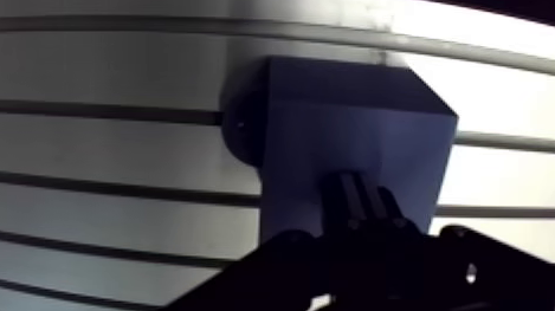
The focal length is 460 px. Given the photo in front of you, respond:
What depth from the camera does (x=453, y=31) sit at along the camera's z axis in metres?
0.219

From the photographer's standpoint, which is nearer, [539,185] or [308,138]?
[308,138]

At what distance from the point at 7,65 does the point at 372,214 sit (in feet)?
0.701

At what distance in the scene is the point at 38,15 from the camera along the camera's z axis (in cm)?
21.3

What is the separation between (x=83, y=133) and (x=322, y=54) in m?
0.141

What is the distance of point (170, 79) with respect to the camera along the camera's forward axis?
23.1cm

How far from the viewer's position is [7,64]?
224 millimetres

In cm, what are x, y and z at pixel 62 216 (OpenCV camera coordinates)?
(-14.0, 4.0, 27.0)

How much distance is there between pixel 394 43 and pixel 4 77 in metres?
0.220

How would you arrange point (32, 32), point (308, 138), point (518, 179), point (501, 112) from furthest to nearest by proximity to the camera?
point (518, 179)
point (501, 112)
point (32, 32)
point (308, 138)

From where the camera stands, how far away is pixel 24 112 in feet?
0.789

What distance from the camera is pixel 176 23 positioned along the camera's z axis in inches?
8.80

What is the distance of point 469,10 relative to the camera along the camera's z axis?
8.42 inches

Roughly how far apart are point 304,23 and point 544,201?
199 mm

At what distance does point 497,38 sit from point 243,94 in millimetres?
141

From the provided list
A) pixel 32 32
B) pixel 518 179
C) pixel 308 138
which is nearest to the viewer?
pixel 308 138

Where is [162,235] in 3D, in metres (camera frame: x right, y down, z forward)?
(-0.072, 0.051, 0.276)

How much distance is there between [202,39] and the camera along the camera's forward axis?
0.222 meters

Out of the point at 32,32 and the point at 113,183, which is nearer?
the point at 32,32

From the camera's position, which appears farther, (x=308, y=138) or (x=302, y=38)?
(x=302, y=38)

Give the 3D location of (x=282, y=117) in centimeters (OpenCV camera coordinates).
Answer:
(0.2, -1.4, 16.6)

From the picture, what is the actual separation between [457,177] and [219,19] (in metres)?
0.164

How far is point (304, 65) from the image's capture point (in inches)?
8.18
